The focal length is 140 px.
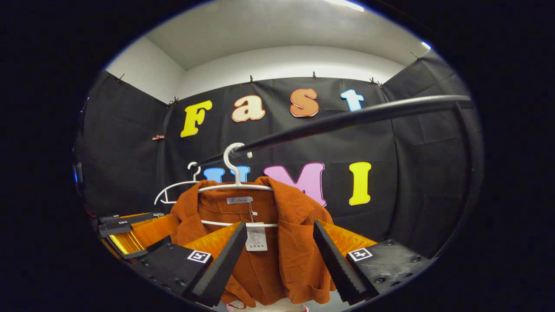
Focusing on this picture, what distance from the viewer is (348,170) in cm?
73.7

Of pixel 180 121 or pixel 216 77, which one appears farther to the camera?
pixel 216 77

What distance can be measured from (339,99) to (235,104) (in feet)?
2.406

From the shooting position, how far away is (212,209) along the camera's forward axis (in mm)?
265

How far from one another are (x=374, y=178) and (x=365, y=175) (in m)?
0.080

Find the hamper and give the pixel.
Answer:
(234, 306)

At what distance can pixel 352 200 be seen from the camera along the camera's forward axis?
701 mm

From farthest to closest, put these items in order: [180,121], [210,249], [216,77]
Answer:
[216,77], [180,121], [210,249]

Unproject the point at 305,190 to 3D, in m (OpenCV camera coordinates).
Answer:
(0.150, 0.196, 0.746)

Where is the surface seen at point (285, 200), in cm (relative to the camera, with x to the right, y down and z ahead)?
(1.4, 8.5, 24.4)

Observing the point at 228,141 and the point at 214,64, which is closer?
the point at 228,141

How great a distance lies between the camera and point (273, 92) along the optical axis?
874 millimetres

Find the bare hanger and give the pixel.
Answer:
(173,190)

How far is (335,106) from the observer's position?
0.810m

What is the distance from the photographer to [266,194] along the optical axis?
27.4cm

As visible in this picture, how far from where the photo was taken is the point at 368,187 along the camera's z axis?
0.705 m

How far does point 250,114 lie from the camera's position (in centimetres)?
85.2

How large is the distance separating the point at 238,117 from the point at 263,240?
81.9cm

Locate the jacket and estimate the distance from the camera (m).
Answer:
(299, 255), 0.197 m

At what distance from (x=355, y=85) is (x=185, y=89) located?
1.947 meters
